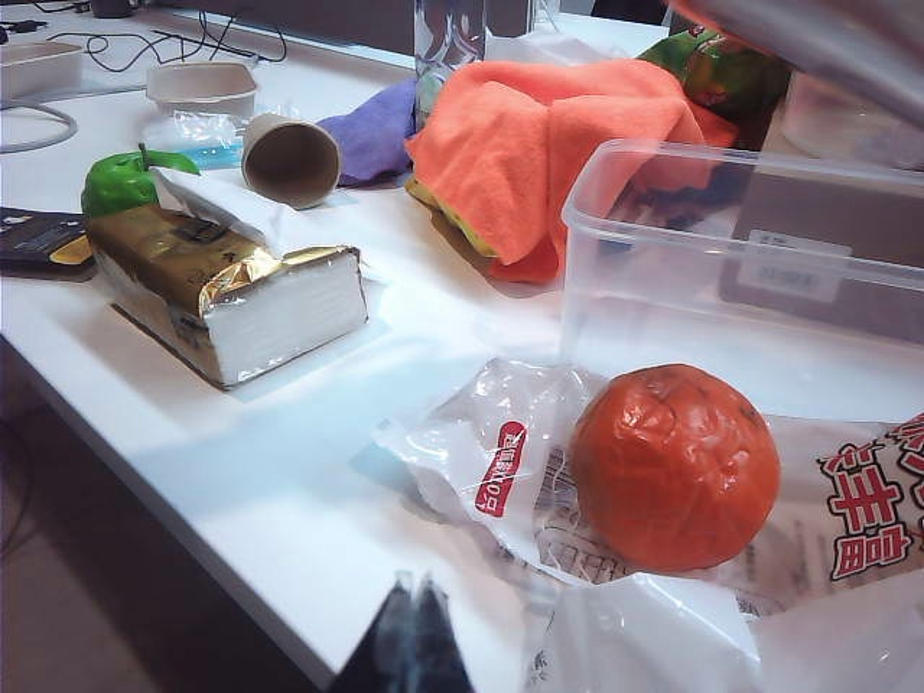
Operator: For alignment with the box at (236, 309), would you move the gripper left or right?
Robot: I'm going with left.
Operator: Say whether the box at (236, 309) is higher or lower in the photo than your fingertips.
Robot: The box at (236, 309) is higher in the photo.
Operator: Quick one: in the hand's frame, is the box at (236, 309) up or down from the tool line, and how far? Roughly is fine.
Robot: It's 4 cm down.
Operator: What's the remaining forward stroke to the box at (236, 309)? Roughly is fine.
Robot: Looks like 23 cm.
